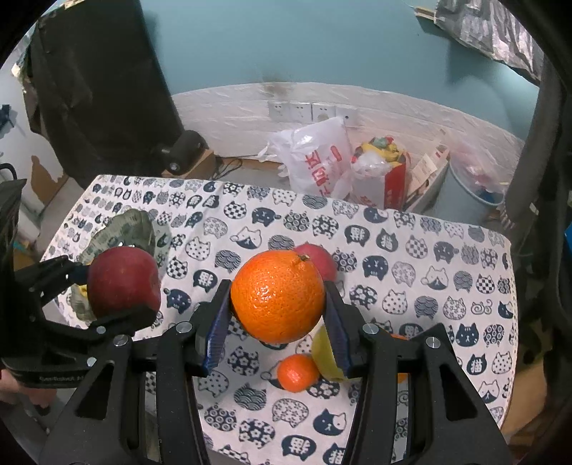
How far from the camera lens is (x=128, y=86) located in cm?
59.7

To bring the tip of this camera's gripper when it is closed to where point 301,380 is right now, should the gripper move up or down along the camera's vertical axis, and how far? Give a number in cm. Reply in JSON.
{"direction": "down", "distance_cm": 12.0}

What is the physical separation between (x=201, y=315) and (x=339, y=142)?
739 millimetres

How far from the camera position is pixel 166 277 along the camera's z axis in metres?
0.304

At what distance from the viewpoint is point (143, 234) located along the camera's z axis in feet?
1.312

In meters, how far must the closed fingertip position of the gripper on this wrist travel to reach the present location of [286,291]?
0.039

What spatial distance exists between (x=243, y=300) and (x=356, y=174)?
59.7 centimetres

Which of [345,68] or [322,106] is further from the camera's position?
[322,106]

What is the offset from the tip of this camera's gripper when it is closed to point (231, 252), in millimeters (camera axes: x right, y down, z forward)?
(-70, -5, 205)

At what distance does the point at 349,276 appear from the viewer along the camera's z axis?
0.296 m

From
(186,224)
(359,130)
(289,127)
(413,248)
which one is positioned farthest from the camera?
(289,127)

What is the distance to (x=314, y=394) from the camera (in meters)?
0.210

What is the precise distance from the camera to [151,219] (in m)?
0.421

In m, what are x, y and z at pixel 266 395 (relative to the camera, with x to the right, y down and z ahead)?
(-0.012, 0.198, 0.214)

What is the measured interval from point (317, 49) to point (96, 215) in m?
0.838

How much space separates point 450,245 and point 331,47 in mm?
644

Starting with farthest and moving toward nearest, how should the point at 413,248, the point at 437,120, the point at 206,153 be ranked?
the point at 206,153
the point at 437,120
the point at 413,248

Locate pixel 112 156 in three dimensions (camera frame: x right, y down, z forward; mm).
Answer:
(-656, -299, 665)

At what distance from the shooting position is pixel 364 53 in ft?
1.535

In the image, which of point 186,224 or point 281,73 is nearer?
point 186,224

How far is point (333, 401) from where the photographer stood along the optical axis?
0.200 meters

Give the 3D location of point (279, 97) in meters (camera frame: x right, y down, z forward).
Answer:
(0.010, -0.499, 0.712)

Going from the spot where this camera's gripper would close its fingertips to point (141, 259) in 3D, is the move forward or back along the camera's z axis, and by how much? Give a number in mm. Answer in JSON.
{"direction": "forward", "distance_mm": 20}

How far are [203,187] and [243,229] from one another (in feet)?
0.442

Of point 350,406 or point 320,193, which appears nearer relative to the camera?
point 350,406

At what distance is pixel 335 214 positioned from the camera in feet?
1.104

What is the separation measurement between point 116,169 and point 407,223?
977 millimetres
